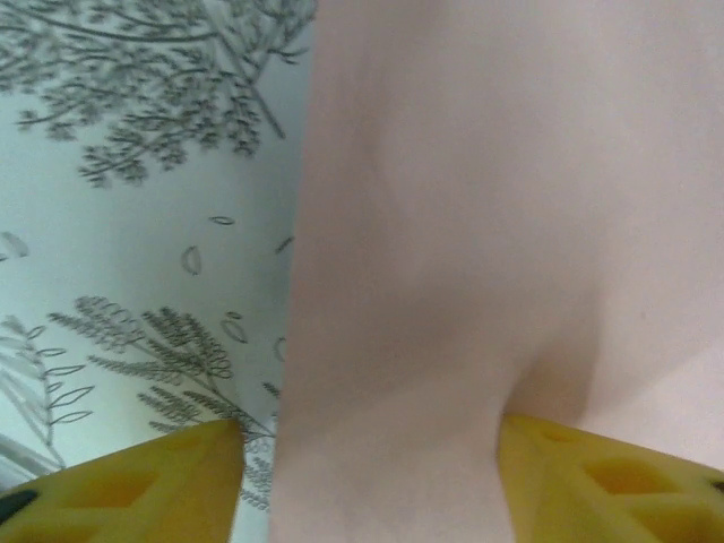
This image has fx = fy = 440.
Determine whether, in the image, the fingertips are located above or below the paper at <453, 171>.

below

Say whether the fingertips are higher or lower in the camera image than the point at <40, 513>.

higher

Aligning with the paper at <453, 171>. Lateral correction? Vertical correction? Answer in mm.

right: 15 mm, up: 55 mm

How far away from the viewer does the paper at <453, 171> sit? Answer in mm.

79 mm

